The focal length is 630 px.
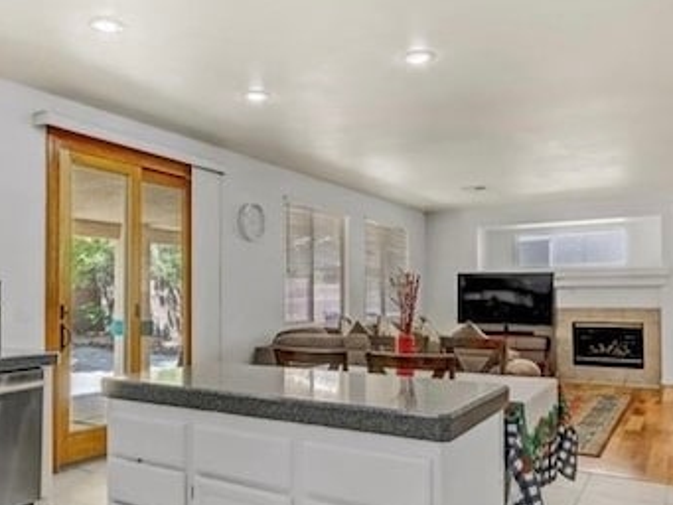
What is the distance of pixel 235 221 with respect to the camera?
5.67 m

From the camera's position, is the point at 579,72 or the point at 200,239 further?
the point at 200,239

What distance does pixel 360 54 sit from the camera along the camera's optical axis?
346cm

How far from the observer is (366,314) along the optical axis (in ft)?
25.7

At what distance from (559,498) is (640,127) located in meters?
2.89

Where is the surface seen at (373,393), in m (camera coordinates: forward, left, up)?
(1.88, -0.11, -0.43)

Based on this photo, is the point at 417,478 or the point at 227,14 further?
the point at 227,14

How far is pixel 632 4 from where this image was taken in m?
2.92

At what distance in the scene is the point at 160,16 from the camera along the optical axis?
9.81 feet

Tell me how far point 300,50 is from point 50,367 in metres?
2.18

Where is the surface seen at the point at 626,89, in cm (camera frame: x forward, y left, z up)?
(407, -180, 100)

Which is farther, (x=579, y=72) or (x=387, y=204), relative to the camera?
(x=387, y=204)

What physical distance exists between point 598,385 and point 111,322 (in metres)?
6.40

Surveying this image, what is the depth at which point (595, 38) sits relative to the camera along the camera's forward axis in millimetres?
3280

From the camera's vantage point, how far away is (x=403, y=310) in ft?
10.8

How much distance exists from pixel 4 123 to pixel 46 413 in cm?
178

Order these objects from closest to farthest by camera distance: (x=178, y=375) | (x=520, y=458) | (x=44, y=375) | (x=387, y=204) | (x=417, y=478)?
1. (x=417, y=478)
2. (x=178, y=375)
3. (x=520, y=458)
4. (x=44, y=375)
5. (x=387, y=204)

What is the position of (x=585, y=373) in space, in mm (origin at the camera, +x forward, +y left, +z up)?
(8566, -3350, -1657)

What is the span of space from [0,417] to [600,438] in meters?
4.44

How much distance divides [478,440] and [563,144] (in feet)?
13.7

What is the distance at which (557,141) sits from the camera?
5346 mm

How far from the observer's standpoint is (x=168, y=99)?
4215mm

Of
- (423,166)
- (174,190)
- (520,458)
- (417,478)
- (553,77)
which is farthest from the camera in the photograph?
(423,166)
